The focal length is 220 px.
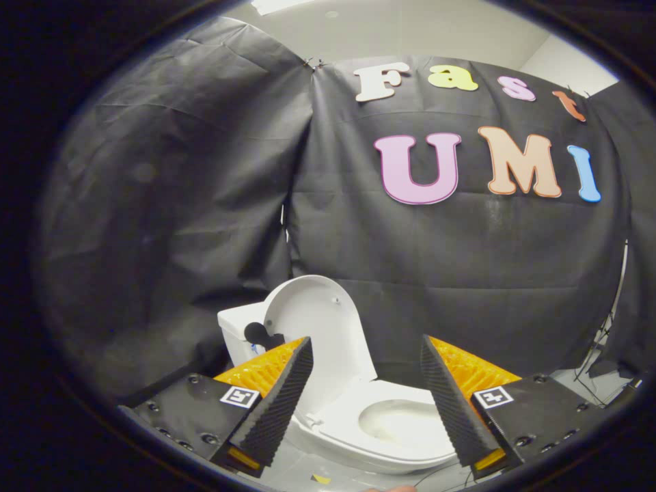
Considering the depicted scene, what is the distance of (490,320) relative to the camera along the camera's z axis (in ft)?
1.875

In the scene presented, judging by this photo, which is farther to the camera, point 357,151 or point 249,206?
point 357,151

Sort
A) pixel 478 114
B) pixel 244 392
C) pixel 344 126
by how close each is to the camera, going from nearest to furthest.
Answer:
pixel 244 392 → pixel 478 114 → pixel 344 126

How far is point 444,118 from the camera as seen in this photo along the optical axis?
2.014 feet

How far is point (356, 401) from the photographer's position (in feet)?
1.448

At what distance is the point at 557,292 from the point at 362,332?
0.717 m

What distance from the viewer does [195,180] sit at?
1.811ft

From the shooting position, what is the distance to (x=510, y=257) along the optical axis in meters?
0.548

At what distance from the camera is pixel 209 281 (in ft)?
1.871

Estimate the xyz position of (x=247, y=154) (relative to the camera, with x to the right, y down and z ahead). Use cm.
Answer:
(-29.4, -35.4, 67.9)

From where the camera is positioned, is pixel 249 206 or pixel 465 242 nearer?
pixel 465 242

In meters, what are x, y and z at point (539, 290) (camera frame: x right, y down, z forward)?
(0.703, 0.169, 0.491)

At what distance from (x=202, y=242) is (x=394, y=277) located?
62.7 cm

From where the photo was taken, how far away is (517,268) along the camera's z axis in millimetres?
534

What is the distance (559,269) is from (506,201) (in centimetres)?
35.3

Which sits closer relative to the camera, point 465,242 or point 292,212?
point 465,242

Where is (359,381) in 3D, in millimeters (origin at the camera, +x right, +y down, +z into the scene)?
(67, 446, 529)

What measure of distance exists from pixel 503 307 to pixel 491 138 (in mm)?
682

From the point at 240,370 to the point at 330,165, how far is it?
86.4cm

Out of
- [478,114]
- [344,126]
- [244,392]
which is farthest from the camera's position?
[344,126]

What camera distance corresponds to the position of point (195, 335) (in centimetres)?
48.3

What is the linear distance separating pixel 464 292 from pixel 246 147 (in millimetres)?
930

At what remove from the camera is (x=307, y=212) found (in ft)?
2.808
